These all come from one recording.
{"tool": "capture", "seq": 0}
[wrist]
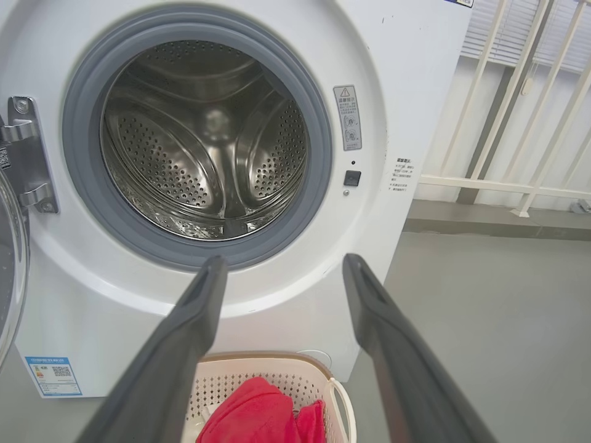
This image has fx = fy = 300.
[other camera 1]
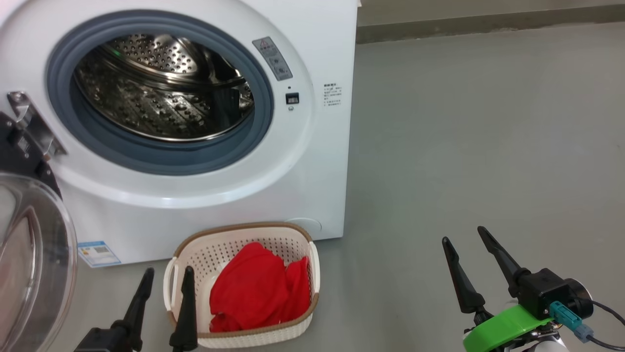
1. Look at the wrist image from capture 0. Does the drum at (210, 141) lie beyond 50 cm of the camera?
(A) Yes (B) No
(A) Yes
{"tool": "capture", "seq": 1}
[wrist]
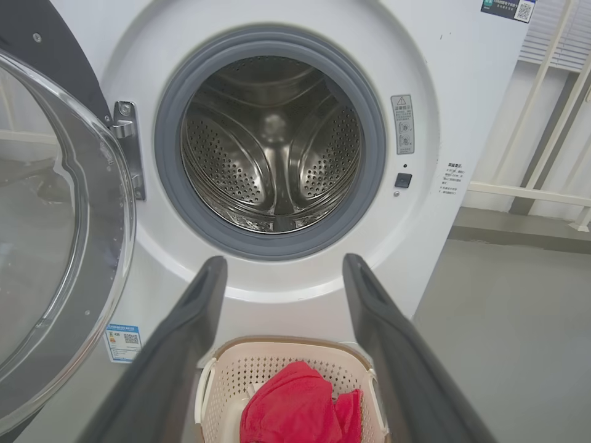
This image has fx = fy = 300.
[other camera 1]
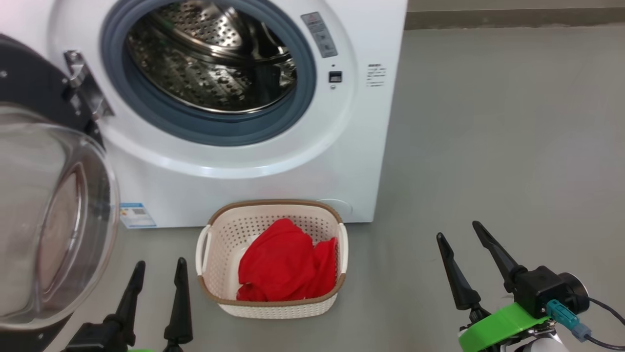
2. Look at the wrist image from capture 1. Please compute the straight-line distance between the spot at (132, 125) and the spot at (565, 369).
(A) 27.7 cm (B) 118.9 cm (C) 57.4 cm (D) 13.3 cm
(B) 118.9 cm
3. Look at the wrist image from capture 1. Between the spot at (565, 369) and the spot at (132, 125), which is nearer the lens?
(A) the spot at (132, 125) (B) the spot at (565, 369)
(A) the spot at (132, 125)
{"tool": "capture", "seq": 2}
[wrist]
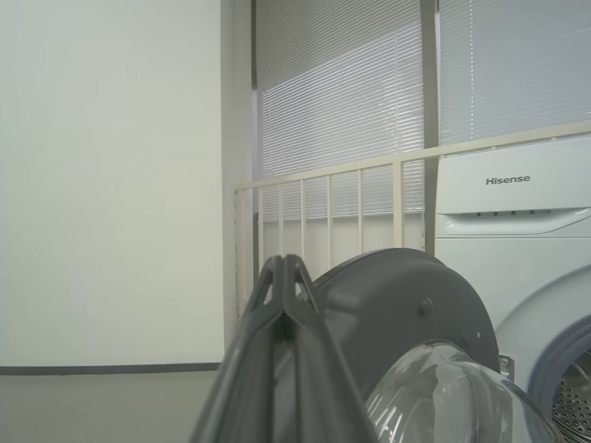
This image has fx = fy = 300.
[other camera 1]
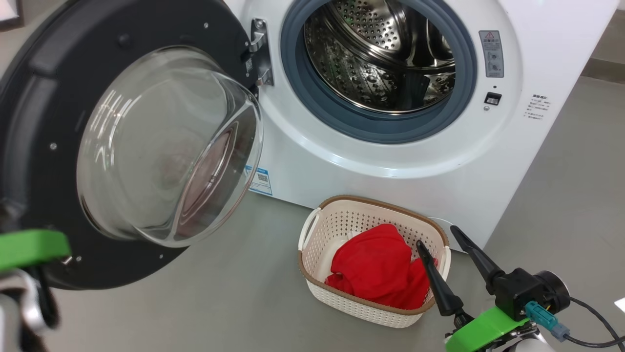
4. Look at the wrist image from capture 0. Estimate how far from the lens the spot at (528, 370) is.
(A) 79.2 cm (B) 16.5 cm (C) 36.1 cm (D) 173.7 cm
(A) 79.2 cm
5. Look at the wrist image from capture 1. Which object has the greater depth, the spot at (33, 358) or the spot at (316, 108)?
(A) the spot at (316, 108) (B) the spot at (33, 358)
(A) the spot at (316, 108)
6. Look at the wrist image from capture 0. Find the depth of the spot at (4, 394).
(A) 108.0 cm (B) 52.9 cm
(B) 52.9 cm
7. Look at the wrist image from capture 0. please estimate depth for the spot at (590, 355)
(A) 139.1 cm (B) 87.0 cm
(B) 87.0 cm
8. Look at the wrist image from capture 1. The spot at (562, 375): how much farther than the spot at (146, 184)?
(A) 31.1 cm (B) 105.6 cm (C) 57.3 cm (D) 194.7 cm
(A) 31.1 cm
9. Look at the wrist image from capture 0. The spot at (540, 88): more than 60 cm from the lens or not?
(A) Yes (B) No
(A) Yes
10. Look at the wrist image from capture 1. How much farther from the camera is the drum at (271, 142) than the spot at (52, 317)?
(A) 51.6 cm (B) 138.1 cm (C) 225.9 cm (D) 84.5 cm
(A) 51.6 cm
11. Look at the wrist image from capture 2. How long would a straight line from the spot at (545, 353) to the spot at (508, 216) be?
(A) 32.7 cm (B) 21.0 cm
(B) 21.0 cm
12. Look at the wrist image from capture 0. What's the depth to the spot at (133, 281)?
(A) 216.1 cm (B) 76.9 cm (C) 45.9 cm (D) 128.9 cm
(C) 45.9 cm
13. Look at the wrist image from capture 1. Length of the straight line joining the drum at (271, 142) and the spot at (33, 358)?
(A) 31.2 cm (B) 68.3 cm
(B) 68.3 cm
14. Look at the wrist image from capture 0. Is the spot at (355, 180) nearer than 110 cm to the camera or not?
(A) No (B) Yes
(B) Yes
